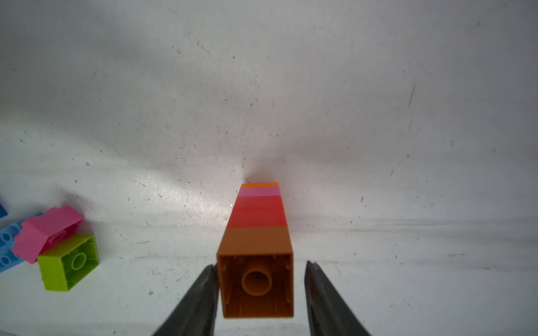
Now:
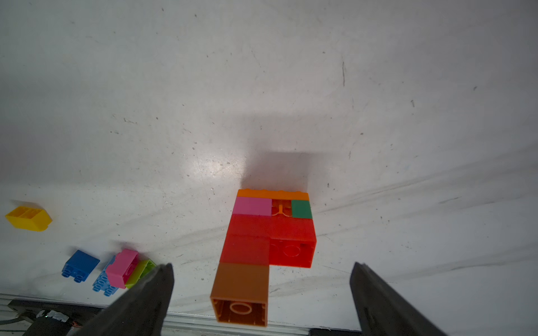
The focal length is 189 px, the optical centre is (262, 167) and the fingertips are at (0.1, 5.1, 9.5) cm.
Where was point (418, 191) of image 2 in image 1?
[435, 235]
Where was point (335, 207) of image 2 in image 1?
[358, 228]
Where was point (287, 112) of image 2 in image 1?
[355, 108]
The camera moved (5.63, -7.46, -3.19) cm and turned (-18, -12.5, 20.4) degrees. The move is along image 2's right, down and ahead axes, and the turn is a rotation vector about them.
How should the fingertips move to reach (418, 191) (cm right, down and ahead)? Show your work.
Match in image 1: (435, 235)
Lens distortion: small
With the camera's turn undone = (435, 235) rotated by (18, 12.5, -20.4) degrees = (534, 95)
Shift in x = 534 - 418 = 116 px
Pixels from centre = 534 - 262 = 272 px
Depth = (focal length · move right - pixels from centre · move ahead) / shift = (189 · 5.63 - 272 · (-3.19)) / 116 = (1064.07 - (-867.68)) / 116 = 1931.75 / 116 = 16.7 cm
Right of the camera ≈ 13.9 cm
Down from the camera ≈ 1.9 cm
From the fingertips = (right, down, depth) - fingertips = (13.9, 1.9, 16.7) - (0.1, 5.1, 9.5) = (13.8, -3.2, 7.2) cm
If I closed now, would that point be between the fingertips? no
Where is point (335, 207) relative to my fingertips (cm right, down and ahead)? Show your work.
Match in image 1: (358, 228)
Lens distortion: small
With the camera's turn undone = (358, 228) rotated by (18, 12.5, -20.4) degrees = (421, 123)
Shift in x = 421 - 335 = 86 px
Pixels from centre = 421 - 262 = 159 px
Depth = (focal length · move right - pixels from centre · move ahead) / shift = (189 · 5.63 - 159 · (-3.19)) / 86 = (1064.07 - (-507.21)) / 86 = 1571.28 / 86 = 18.3 cm
Right of the camera ≈ 7.1 cm
Down from the camera ≈ 3.5 cm
From the fingertips = (right, down, depth) - fingertips = (7.1, 3.5, 18.3) - (0.1, 5.1, 9.5) = (7.0, -1.6, 8.8) cm
If I closed now, would that point be between the fingertips? no
